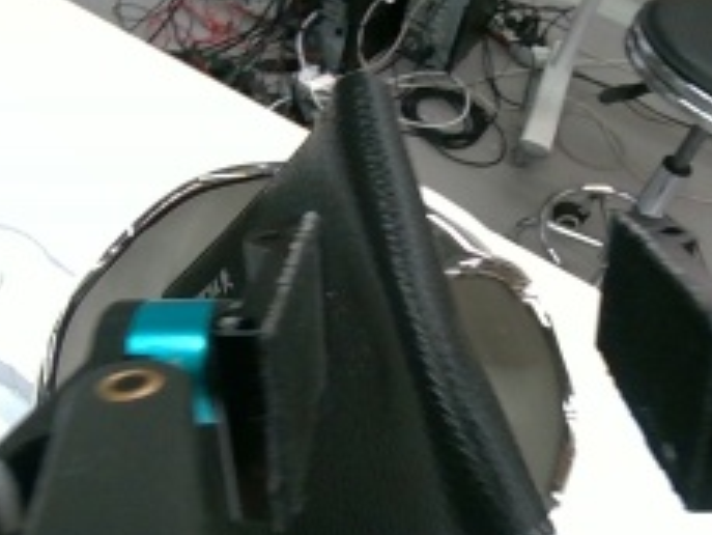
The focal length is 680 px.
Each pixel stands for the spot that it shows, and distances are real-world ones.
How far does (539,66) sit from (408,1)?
1.332ft

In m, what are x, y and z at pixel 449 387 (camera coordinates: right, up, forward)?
(0.017, -0.022, 0.120)

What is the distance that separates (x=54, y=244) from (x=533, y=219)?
1157 millimetres

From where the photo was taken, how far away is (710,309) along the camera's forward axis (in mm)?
80

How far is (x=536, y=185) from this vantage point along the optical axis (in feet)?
4.724

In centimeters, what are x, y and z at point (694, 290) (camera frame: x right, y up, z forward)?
(4.4, -0.3, 8.4)

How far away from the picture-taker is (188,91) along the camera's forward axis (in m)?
0.376

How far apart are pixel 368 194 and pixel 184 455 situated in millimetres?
79

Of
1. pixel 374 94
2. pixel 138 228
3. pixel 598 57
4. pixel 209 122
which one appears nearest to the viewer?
pixel 374 94

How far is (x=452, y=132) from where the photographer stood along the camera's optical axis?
4.868ft

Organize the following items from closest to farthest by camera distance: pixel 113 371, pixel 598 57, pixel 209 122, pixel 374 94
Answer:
pixel 113 371 → pixel 374 94 → pixel 209 122 → pixel 598 57

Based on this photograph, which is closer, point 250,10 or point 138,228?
point 138,228

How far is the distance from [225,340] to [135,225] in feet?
0.359

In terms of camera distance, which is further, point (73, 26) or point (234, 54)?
point (234, 54)

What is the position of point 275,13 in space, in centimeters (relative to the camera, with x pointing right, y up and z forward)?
(-16.8, 54.0, 149.1)

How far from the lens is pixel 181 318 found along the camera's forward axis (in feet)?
0.291

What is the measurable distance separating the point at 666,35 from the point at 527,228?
0.520 m

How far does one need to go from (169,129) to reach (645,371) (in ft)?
0.983

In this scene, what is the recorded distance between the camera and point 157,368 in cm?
7.7

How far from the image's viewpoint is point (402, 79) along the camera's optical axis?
1.540 meters

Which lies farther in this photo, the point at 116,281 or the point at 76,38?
the point at 76,38

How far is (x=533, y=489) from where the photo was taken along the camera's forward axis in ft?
0.382

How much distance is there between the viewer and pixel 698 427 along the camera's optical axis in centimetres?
8.1
